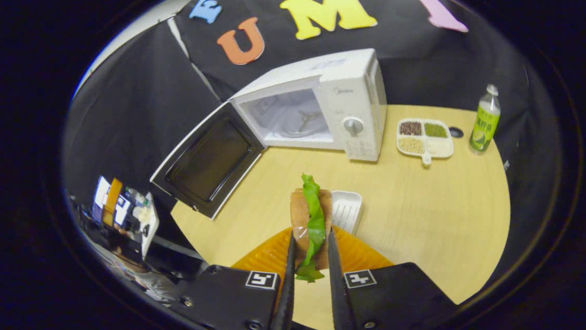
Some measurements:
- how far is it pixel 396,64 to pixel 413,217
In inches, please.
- It comes to 21.5 in.
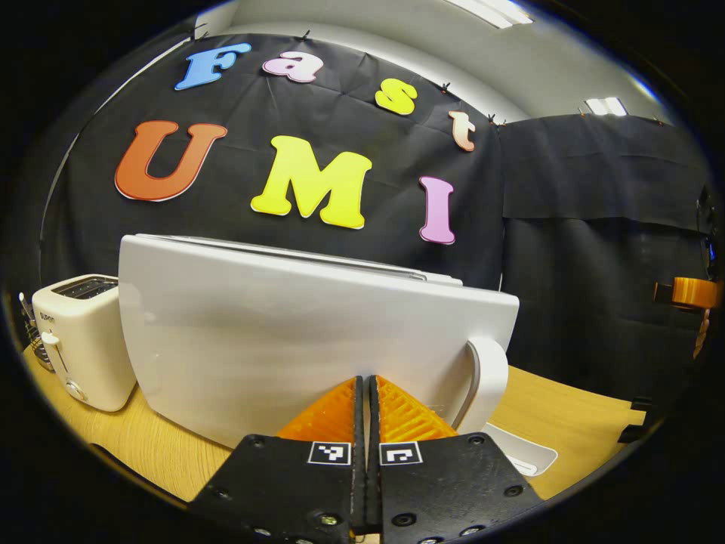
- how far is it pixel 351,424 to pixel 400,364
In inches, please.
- It comes to 2.2 in.
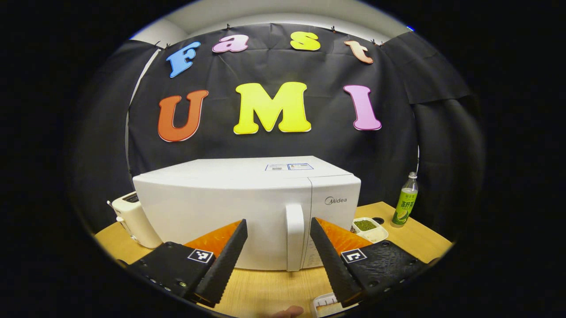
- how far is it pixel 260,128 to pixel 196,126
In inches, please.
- It comes to 11.7 in.
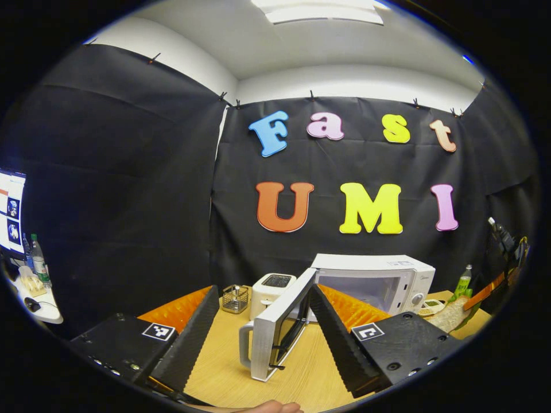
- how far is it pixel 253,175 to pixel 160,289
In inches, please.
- It comes to 33.2 in.
